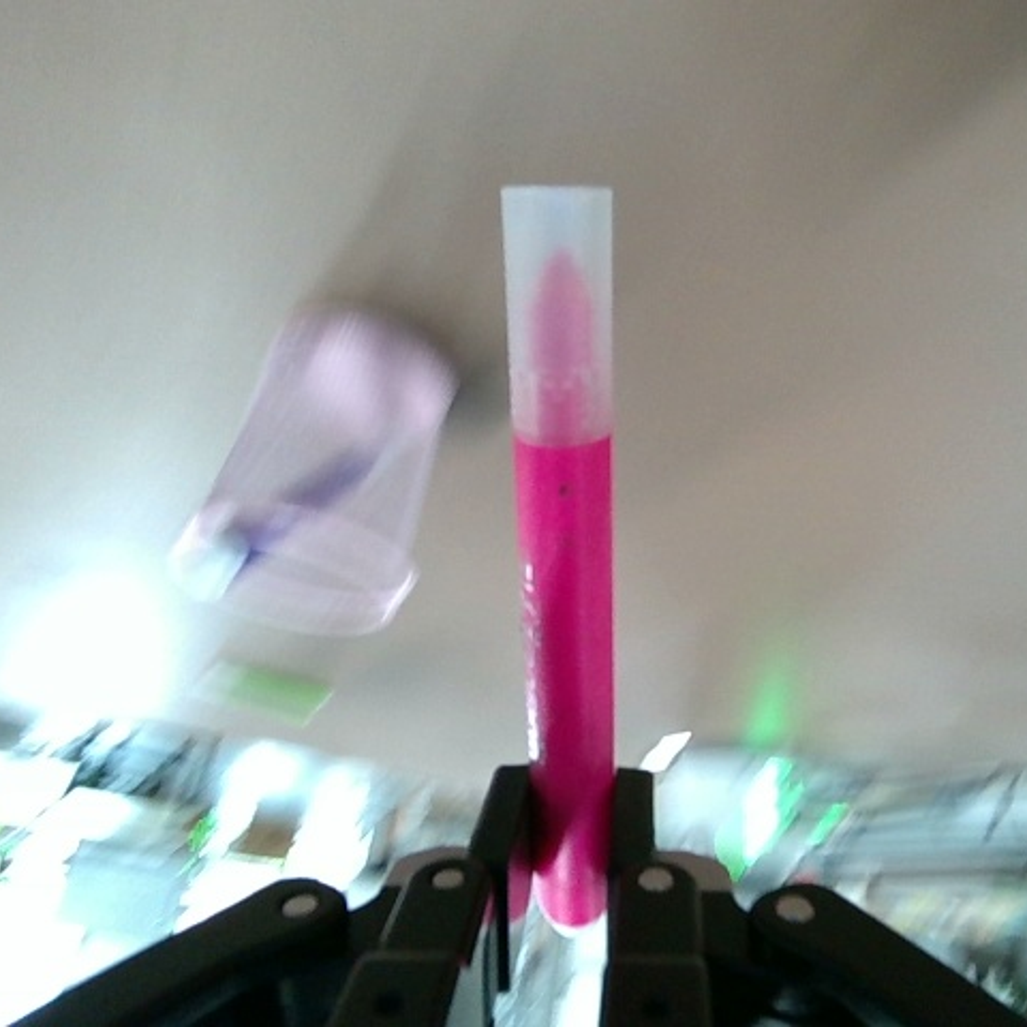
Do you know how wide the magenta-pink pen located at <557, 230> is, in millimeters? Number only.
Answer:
14
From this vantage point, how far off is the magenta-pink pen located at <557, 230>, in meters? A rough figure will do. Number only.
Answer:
0.11
